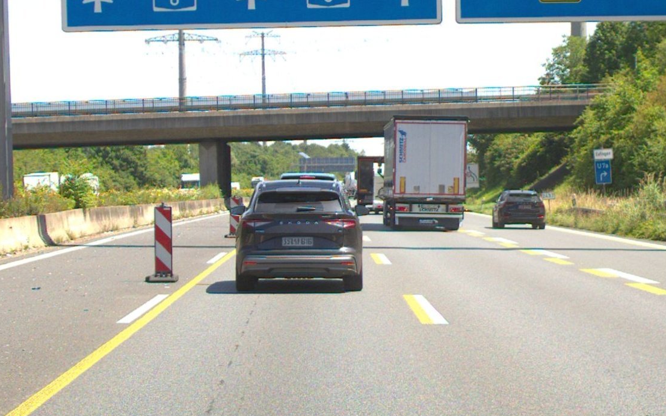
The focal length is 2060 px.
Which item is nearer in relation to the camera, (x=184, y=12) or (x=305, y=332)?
(x=305, y=332)

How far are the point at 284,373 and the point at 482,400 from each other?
2.41 meters

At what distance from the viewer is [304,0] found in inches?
1986

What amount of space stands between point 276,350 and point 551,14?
32305mm

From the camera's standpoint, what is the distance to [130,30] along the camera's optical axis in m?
50.4

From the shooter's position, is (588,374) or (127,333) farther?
(127,333)

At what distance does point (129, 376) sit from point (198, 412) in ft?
9.41

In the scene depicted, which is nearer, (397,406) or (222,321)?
(397,406)

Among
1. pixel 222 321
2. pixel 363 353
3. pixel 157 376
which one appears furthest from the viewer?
pixel 222 321

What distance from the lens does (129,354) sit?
61.3 ft

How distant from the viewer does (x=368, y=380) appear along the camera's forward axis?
16215 millimetres

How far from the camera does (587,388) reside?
15.8 meters

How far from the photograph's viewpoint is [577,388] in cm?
1574

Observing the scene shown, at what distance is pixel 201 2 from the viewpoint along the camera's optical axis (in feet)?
165

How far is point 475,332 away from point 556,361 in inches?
139

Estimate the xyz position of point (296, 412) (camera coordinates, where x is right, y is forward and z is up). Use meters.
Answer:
(-0.24, 13.93, -1.37)

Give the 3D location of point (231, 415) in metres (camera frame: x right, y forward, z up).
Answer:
(-0.67, 13.60, -1.36)

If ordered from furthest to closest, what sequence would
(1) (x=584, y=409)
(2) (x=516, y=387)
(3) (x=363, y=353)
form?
(3) (x=363, y=353) → (2) (x=516, y=387) → (1) (x=584, y=409)

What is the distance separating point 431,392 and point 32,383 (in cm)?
308

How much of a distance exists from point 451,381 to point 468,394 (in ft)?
3.70

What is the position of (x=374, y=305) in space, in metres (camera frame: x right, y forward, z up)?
(0.54, 26.66, -1.25)

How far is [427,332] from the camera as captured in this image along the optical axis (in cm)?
2141

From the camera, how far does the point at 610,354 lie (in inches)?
756
